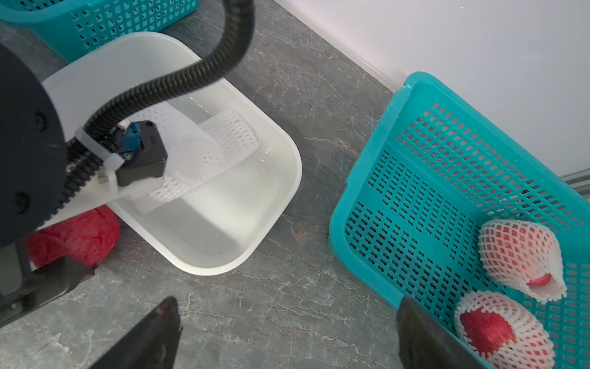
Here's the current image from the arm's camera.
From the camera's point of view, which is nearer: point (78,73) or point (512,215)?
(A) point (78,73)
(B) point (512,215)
A

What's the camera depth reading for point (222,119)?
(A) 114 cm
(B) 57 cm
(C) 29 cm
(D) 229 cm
C

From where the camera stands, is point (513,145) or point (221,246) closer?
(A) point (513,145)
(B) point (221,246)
B

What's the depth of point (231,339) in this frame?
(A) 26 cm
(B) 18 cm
A

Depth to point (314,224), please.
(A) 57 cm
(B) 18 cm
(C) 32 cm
C

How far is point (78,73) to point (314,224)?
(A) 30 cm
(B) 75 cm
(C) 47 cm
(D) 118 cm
A

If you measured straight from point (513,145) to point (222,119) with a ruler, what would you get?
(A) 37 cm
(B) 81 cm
A

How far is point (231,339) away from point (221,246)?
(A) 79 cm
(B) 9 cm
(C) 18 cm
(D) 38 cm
B

